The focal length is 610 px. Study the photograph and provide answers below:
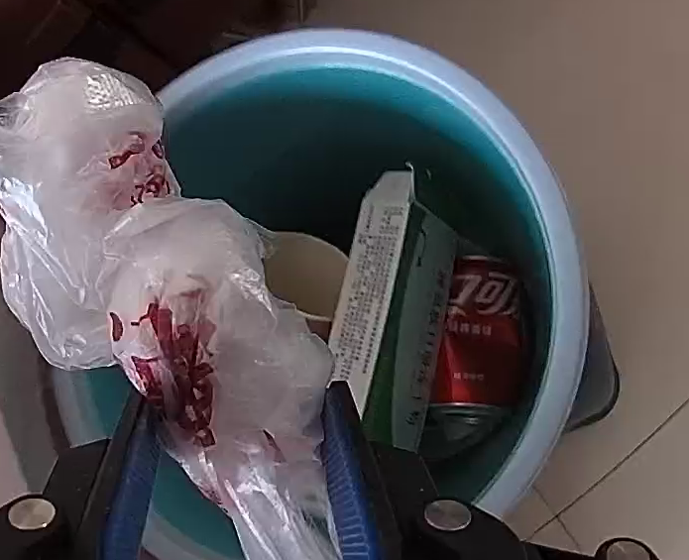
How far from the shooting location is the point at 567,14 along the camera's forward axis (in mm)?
652

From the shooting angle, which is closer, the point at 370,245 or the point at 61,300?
the point at 61,300

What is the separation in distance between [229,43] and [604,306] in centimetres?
54.3

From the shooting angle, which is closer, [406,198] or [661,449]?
[406,198]

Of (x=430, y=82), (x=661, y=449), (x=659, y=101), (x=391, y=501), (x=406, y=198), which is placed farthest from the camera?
(x=659, y=101)

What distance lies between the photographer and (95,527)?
72mm

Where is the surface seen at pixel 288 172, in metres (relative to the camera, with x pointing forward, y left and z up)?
(0.334, 0.030, 0.059)

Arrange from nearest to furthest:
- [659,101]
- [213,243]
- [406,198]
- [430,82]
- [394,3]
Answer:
[213,243] → [430,82] → [406,198] → [659,101] → [394,3]

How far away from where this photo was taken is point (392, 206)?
308mm

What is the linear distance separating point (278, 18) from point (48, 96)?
2.354 feet

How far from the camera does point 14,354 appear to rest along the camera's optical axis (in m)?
0.252

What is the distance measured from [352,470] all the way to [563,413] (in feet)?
0.415

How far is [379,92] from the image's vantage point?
260 millimetres

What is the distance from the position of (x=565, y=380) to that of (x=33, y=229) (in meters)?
0.166

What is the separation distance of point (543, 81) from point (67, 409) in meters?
0.605

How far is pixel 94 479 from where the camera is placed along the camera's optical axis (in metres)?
0.083

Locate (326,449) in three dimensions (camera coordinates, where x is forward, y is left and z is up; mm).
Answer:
(110, 3, -31)

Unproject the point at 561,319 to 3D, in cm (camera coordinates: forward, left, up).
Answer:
(19.8, -7.4, -1.4)

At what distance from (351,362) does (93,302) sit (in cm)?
20.3

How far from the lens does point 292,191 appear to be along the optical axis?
35.0cm

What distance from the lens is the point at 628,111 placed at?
2.013ft

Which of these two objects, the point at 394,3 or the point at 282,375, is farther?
the point at 394,3

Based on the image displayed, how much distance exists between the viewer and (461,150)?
27.0 centimetres
